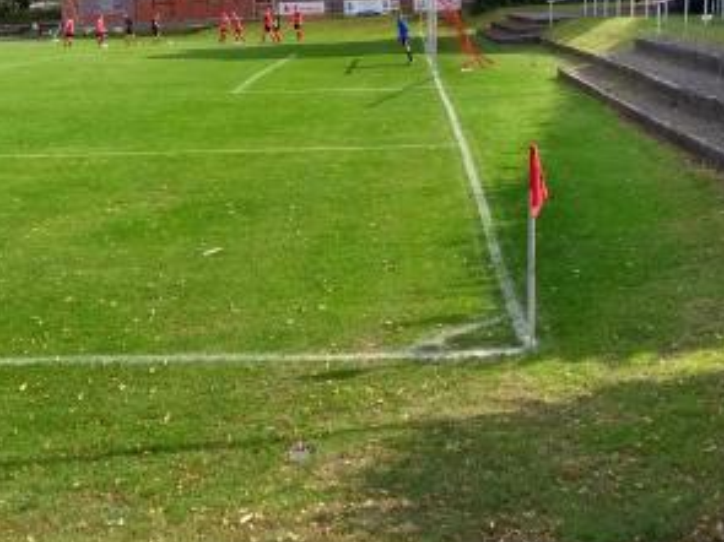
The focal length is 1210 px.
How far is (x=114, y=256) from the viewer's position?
11.5m

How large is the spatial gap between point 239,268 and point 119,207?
11.8 ft

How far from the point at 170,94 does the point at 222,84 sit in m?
2.63

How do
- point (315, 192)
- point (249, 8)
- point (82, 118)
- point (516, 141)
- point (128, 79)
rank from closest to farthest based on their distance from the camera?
1. point (315, 192)
2. point (516, 141)
3. point (82, 118)
4. point (128, 79)
5. point (249, 8)

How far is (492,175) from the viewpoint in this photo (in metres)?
15.0

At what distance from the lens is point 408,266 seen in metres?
10.7

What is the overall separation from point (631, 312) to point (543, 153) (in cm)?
789

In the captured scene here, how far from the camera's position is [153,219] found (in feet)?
43.1

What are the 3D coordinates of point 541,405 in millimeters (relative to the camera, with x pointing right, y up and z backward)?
(1043, -783, -7085)

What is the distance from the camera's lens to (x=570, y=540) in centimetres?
531

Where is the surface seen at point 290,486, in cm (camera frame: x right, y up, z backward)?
(-36, -109, -618)

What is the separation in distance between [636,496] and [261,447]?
212 cm

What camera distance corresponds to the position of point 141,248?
38.6 ft

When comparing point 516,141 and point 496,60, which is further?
point 496,60

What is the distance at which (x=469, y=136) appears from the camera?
60.8 ft

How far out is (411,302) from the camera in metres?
9.53

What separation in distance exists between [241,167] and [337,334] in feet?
26.3

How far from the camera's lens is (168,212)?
13.5m

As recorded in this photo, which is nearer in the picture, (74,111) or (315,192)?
(315,192)

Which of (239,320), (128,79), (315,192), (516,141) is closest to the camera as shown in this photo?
(239,320)

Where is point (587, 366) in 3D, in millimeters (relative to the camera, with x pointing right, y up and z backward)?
(1436, -606, -7727)

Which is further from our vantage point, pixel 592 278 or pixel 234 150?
pixel 234 150

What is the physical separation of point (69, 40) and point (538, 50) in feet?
96.6
